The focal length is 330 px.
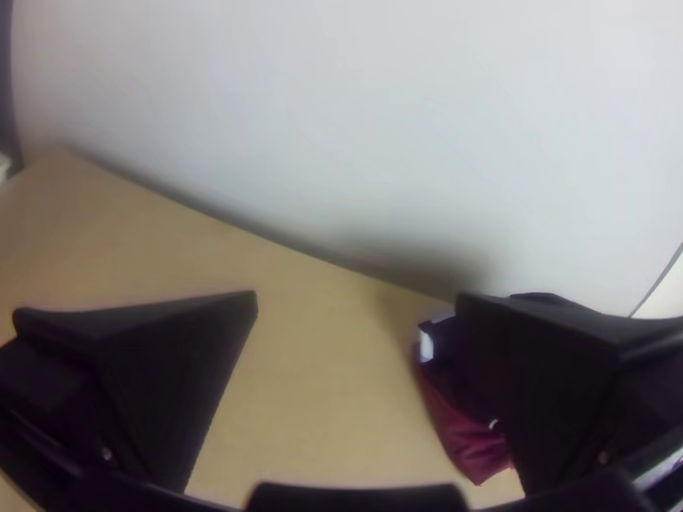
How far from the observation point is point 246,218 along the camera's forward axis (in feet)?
2.221

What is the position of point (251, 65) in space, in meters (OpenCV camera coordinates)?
(-0.157, -0.315, 0.467)

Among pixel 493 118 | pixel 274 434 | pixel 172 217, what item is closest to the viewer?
pixel 274 434

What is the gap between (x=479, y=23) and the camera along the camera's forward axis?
0.340 meters

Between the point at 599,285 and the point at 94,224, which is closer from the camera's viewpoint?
the point at 94,224

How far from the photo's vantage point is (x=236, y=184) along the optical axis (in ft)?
2.062

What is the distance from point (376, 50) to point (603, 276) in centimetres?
62.8

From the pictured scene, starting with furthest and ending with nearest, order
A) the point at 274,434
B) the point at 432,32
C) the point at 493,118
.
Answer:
the point at 493,118, the point at 432,32, the point at 274,434

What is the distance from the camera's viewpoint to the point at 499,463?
0.963 ft

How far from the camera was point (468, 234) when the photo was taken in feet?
1.833

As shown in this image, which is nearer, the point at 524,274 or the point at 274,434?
the point at 274,434

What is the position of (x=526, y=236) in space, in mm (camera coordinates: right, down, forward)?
(336, -28, 527)

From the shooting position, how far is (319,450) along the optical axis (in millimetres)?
307

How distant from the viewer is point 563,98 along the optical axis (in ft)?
1.195

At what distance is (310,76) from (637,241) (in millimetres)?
701

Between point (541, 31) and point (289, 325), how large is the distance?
1.805 feet

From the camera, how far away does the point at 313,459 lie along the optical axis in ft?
0.979

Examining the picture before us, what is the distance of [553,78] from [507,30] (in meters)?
0.101

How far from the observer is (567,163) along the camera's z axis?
0.423m

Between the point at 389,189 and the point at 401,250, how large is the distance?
13.3 cm

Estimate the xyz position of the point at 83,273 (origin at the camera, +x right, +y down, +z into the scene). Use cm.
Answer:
(-39.7, 4.1, 38.4)

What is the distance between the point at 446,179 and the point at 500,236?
153 mm
